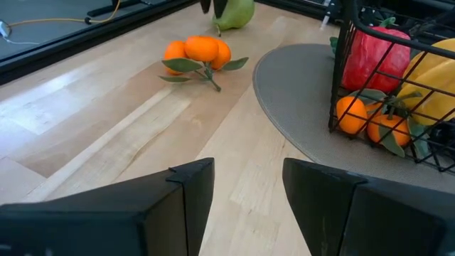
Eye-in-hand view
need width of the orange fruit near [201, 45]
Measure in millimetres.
around 42 millimetres
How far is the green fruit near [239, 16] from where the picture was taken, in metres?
around 0.451 metres
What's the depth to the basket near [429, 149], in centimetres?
around 28.1 centimetres
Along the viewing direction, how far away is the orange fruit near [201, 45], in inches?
around 11.4 inches
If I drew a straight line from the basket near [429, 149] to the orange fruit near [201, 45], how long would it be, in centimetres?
around 31.1 centimetres
